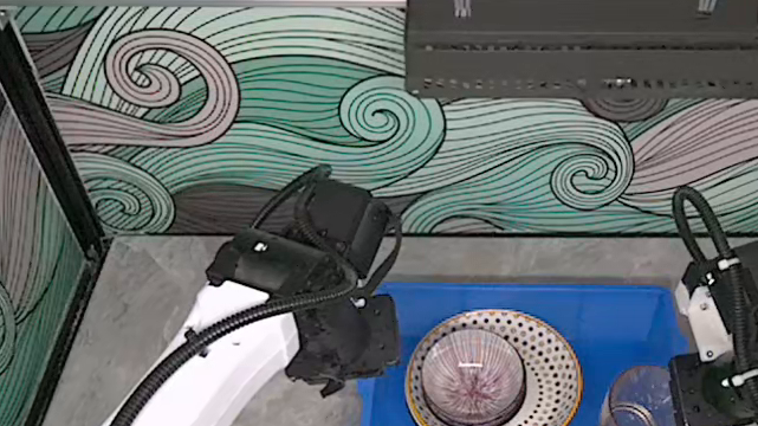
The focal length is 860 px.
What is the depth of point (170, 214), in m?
1.244
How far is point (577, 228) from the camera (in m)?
1.267
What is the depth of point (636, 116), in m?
1.129
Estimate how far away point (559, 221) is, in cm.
126.1
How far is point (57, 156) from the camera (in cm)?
113.0
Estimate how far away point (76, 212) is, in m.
1.202
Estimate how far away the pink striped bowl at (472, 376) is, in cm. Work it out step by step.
Actual size ~ 11.3 cm
Opposite edges: (436, 341), (507, 412)
Apparent size = sqrt((507 - 436)**2 + (412 - 341)**2) = 100 px
Distance = focal length * actual size / apparent size = 860 * 11.3 / 100 = 97.2 cm
